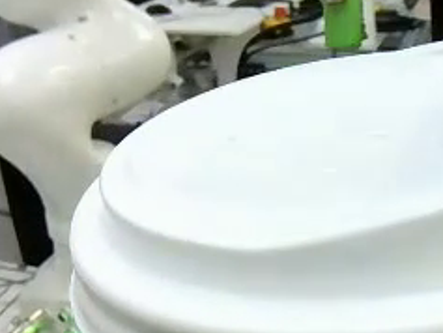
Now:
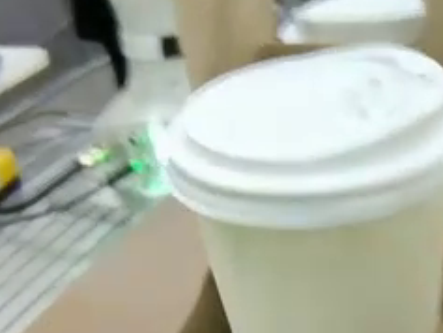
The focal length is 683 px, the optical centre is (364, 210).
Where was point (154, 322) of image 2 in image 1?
out of view
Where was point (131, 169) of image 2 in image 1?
out of view
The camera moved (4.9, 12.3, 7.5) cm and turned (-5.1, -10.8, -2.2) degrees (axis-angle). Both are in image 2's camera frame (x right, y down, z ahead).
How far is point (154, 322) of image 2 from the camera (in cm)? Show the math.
Match in image 1: out of view, so can't triangulate
Depth ≈ 37.5 cm
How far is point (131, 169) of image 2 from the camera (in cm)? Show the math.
Match in image 1: out of view, so can't triangulate
Depth ≈ 75.2 cm
